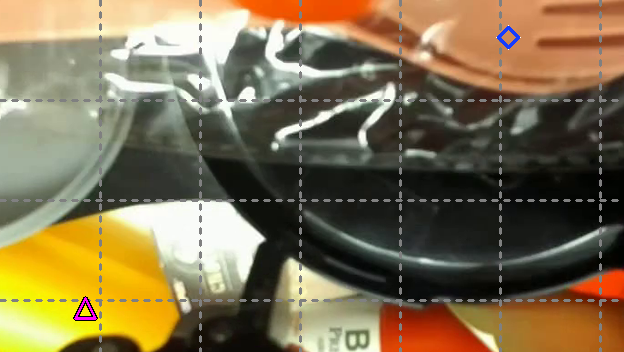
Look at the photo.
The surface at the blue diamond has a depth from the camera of 0.124 m.
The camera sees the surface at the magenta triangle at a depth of 0.186 m.
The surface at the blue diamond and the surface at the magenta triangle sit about 0.133 m from each other.
